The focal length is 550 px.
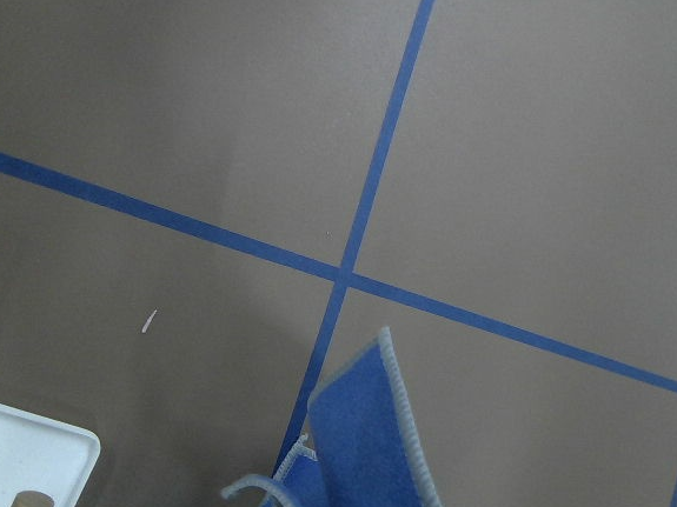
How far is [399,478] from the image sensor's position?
0.216 meters

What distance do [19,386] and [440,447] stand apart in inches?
11.22

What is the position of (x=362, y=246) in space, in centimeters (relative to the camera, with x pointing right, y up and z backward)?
(1.6, 0.5, -37.9)

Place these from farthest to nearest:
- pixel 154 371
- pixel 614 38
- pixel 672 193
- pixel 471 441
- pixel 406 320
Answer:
pixel 672 193 > pixel 614 38 > pixel 471 441 > pixel 406 320 > pixel 154 371

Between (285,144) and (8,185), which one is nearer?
(8,185)

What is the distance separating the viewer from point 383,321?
388 millimetres

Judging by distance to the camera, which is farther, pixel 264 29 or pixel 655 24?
pixel 655 24

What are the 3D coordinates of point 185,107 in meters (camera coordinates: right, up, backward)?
(-0.092, 0.088, -0.332)

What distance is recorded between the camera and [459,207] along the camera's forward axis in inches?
16.04

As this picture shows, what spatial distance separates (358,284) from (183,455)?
157 mm

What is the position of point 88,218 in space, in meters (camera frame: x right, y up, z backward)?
(-0.143, 0.020, -0.315)

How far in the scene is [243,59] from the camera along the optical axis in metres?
0.343

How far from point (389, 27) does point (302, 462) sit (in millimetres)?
300

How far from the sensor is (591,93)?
44.9 cm

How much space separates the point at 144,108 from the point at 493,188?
0.834 feet

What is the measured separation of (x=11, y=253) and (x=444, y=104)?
29.5 centimetres

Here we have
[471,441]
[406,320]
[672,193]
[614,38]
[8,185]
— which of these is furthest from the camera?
[672,193]

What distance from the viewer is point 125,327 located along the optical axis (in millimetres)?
326

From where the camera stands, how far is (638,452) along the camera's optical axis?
491 mm

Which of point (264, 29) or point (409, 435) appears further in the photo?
point (264, 29)

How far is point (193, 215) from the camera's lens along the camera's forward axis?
0.337 meters

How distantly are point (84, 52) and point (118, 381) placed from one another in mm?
191

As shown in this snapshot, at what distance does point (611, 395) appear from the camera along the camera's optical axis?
474mm
